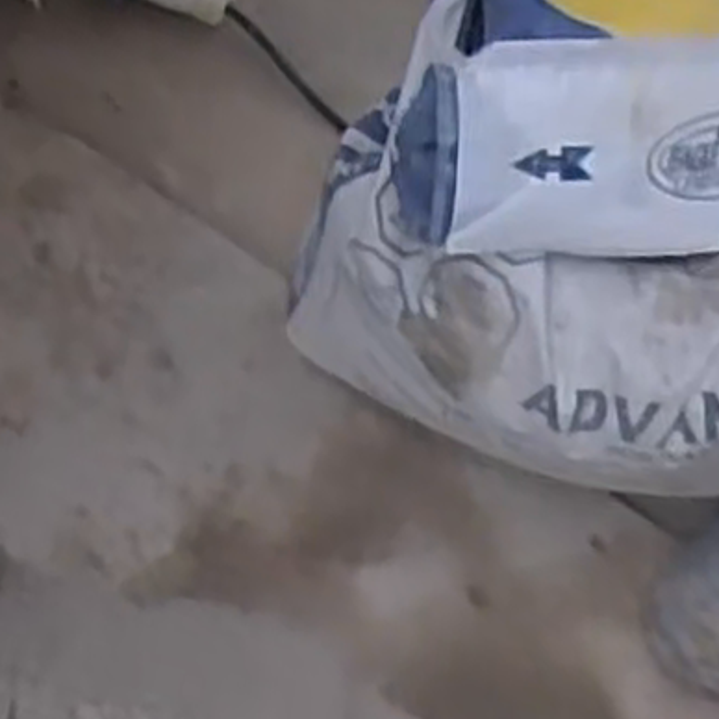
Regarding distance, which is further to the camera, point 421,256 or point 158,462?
point 158,462

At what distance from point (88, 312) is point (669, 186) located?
447 mm

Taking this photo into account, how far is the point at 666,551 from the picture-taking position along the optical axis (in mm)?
920

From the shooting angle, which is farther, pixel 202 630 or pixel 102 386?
pixel 102 386

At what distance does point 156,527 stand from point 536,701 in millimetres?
264

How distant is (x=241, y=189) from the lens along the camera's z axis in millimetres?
1045

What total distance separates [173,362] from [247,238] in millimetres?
124

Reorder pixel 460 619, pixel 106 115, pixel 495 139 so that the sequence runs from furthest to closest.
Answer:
pixel 106 115 → pixel 460 619 → pixel 495 139

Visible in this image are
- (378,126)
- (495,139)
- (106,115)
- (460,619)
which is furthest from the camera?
(106,115)

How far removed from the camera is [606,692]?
878 mm

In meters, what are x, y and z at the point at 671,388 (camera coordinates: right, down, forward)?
(0.164, 0.014, 0.738)

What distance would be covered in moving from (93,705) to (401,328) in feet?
0.902

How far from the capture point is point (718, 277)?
0.750 meters

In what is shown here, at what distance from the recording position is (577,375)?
2.433ft

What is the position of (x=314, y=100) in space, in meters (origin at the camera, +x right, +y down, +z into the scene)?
(-0.036, -0.208, 1.082)

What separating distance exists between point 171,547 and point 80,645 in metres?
0.095

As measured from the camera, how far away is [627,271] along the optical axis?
749mm

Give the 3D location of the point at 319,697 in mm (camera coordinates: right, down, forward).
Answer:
(-25, 204, 843)

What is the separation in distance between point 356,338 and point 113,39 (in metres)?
0.417

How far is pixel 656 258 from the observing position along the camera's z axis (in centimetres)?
74.9

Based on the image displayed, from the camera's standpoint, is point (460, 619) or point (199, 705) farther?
point (460, 619)

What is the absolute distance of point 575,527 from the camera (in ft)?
3.067

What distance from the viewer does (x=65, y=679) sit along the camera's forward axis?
0.804 metres
